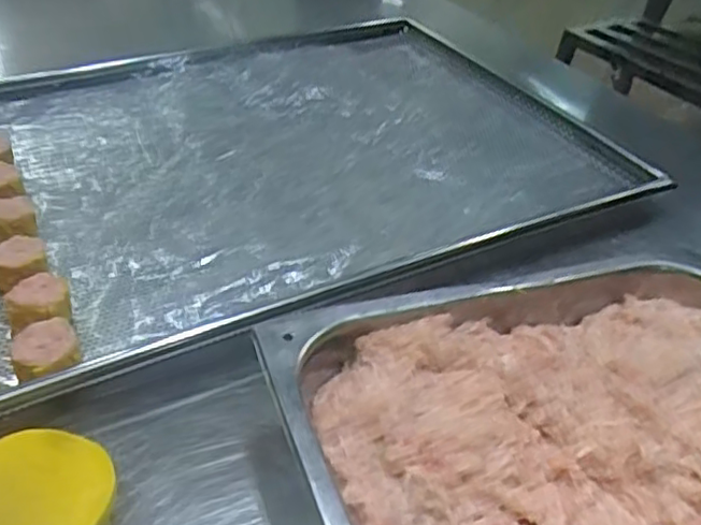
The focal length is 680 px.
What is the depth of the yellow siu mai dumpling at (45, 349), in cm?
41.7
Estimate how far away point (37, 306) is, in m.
0.441
